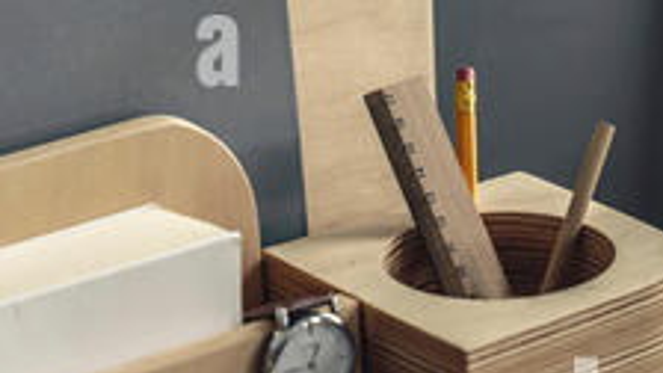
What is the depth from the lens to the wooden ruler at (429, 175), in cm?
141.4
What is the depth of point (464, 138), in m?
1.464
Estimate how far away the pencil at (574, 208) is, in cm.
143.6
